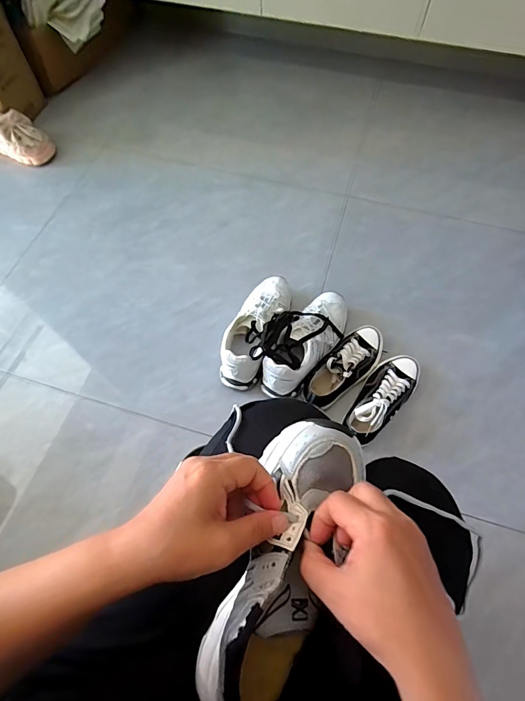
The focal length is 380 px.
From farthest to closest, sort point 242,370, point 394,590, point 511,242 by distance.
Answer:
point 511,242, point 242,370, point 394,590

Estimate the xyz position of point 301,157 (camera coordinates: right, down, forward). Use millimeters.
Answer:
(122, -610, 1211)

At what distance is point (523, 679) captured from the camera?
637mm

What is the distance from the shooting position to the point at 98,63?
1.499 meters

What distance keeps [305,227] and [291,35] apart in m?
0.904

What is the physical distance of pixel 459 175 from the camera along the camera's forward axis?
1.176 meters

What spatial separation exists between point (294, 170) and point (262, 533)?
1150mm

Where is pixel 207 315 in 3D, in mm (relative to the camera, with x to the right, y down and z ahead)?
(-133, -84, 933)

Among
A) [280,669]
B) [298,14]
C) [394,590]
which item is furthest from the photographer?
[298,14]

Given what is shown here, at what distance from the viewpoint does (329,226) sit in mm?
1084

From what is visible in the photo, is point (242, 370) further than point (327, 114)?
No

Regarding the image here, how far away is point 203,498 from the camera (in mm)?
255

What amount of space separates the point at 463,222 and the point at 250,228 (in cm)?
61.8

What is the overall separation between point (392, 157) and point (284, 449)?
46.86 inches

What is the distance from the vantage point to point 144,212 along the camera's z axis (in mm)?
1106

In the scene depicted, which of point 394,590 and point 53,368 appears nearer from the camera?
point 394,590

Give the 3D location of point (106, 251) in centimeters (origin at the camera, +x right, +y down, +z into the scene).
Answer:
(-41.7, -26.5, 102.5)

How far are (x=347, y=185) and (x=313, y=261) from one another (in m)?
0.334

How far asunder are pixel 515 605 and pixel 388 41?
5.426 ft

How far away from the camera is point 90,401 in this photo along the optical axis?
2.697 feet

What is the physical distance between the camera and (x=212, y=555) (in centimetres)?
24.9

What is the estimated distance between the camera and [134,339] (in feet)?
2.987

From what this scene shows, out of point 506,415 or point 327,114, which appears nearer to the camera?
point 506,415
